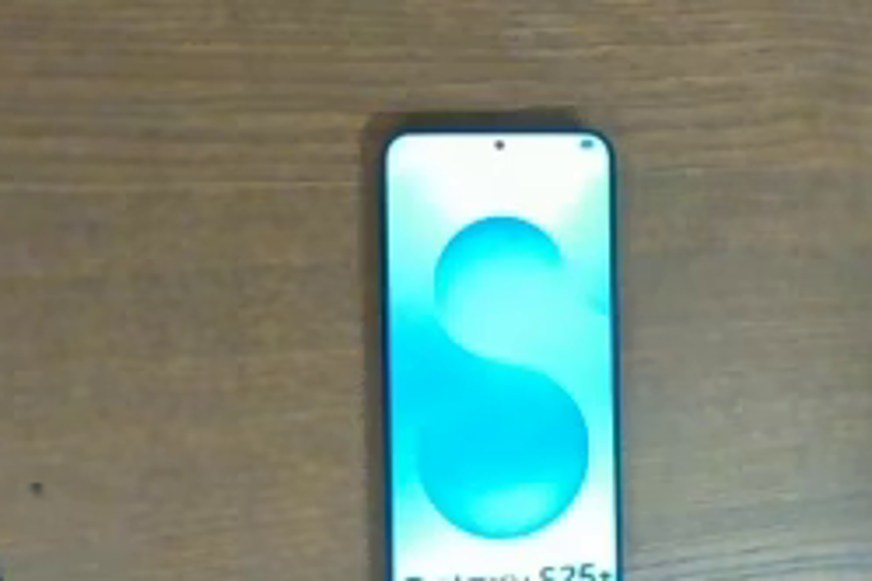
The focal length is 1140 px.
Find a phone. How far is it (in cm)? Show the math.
Pixel: (499, 299)
Edge pixels: (387, 380), (618, 376)
Span in pixels = √((618 - 387)² + (380 - 376)²) = 231 px
True span ≈ 7.4 cm
Distance from the camera = focal length · true span / span in pixels = 1140 · 7.4 / 231 = 36.5 cm
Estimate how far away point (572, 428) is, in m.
0.368
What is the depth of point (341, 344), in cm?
36.1
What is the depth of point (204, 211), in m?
0.352
